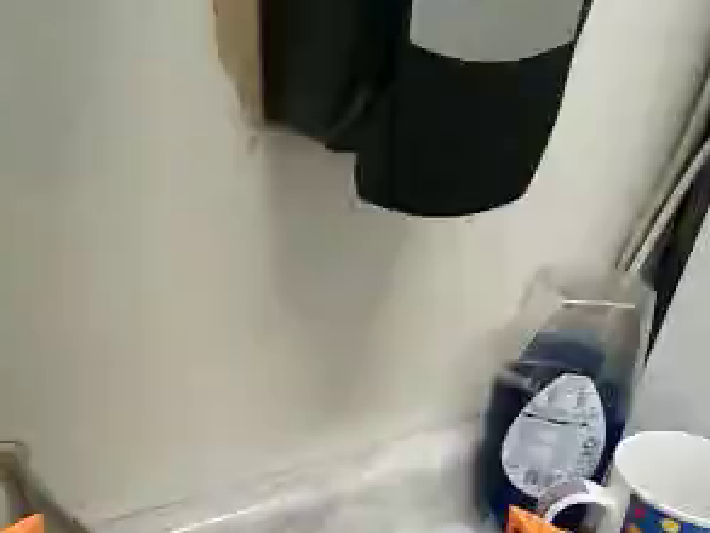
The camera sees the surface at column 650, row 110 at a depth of 442 millimetres.
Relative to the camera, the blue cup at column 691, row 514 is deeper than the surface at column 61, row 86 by 92 millimetres.
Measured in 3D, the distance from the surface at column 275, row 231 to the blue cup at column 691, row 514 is 298 millimetres.
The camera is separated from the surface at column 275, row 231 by 338 millimetres.
